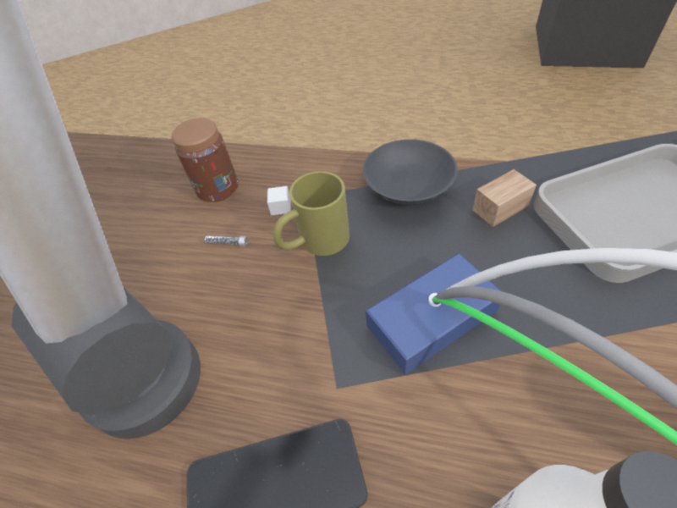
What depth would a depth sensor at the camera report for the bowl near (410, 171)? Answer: ~616 mm
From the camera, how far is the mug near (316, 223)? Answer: ~489 mm
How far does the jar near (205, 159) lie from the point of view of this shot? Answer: ~554 mm
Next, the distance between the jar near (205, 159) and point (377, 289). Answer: ~282 mm
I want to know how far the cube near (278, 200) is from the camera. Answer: ~569 mm
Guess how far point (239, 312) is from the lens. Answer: ~495 mm
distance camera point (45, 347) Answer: ~323 mm
